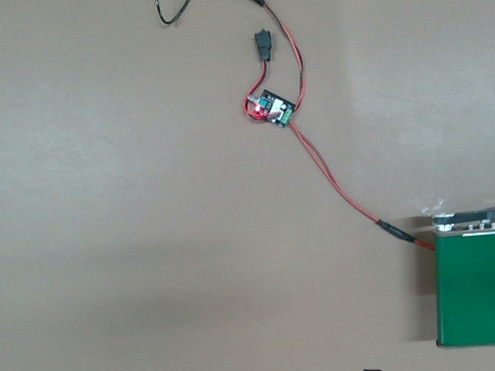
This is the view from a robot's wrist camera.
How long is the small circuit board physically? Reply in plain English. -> Probably 5.2 centimeters.
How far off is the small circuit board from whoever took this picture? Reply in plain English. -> Maybe 53.8 centimeters.
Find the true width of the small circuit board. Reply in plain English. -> roughly 3.4 centimeters
